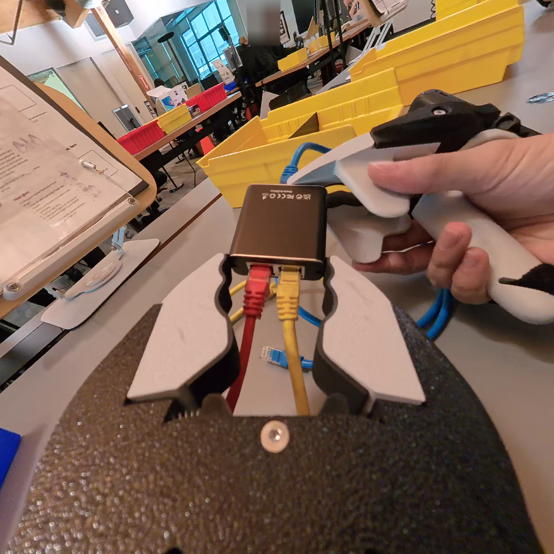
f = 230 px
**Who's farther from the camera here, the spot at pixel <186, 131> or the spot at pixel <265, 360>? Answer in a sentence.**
The spot at pixel <186, 131> is deeper.

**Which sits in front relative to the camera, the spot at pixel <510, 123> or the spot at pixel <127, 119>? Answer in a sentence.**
The spot at pixel <510, 123> is closer to the camera.

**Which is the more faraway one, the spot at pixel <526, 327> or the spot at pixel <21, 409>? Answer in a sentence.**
The spot at pixel <21, 409> is the farther one.

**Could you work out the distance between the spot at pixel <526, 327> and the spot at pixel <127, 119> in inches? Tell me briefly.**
About 160.7 inches apart.

